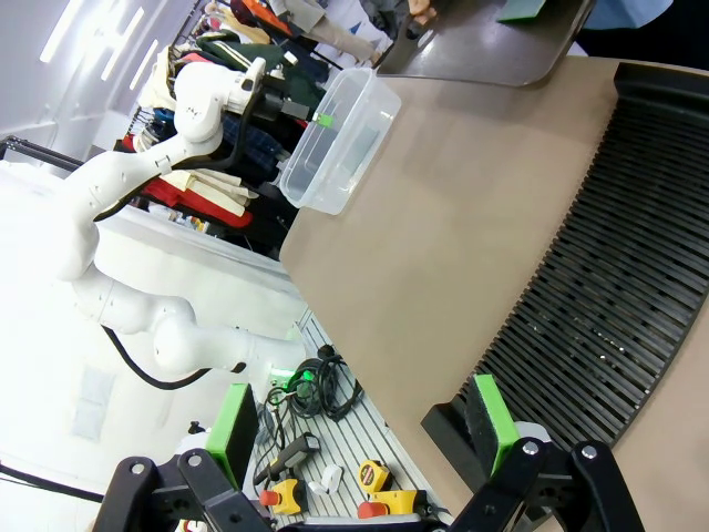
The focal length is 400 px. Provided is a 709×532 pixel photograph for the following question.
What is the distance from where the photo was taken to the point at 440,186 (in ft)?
2.015

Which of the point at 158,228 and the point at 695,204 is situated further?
the point at 158,228

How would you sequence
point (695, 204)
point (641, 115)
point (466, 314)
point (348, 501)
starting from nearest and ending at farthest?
point (695, 204), point (641, 115), point (466, 314), point (348, 501)

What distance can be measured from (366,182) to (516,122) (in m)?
0.367

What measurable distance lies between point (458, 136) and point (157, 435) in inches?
97.95

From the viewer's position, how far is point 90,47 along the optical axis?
9.621ft

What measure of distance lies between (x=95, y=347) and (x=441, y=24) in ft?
7.133

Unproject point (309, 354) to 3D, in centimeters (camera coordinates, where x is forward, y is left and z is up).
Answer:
(103.7, 12.1, -21.2)

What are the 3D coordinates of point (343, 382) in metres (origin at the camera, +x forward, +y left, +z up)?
(0.886, 0.026, -0.248)

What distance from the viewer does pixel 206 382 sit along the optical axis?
7.354 ft

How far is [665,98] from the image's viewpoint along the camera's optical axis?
0.979 feet

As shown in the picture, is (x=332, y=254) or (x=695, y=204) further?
(x=332, y=254)

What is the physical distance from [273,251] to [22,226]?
161.9 cm

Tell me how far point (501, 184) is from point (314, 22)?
2.922 m

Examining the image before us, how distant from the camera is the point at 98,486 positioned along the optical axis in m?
2.162

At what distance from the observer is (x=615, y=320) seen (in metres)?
0.309

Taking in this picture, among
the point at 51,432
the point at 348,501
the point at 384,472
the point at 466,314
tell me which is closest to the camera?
the point at 466,314

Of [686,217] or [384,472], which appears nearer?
[686,217]

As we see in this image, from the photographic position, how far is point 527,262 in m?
0.438

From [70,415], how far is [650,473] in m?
2.697

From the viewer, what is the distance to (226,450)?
12.6 centimetres

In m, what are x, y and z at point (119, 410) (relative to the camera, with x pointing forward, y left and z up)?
(2.040, 1.435, -0.832)

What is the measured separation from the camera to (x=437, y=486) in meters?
0.428
